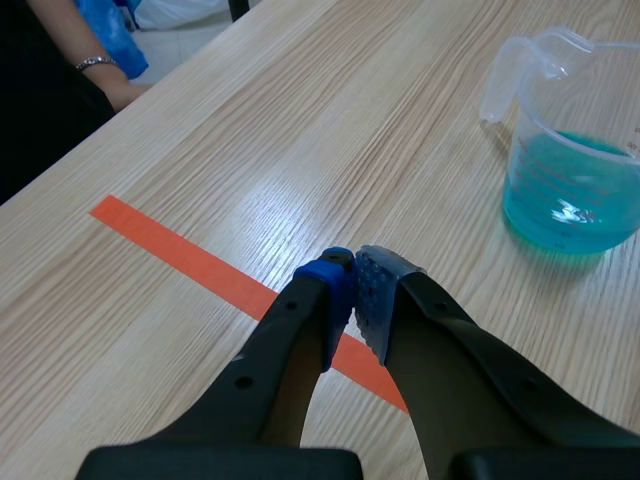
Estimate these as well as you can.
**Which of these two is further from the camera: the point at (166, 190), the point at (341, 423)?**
point at (166, 190)

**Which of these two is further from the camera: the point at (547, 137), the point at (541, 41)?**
point at (541, 41)

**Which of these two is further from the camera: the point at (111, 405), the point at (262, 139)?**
point at (262, 139)

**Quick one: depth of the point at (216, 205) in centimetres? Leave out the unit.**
27.6

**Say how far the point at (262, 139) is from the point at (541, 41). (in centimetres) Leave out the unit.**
19.6

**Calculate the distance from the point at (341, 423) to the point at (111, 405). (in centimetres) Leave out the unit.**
12.4

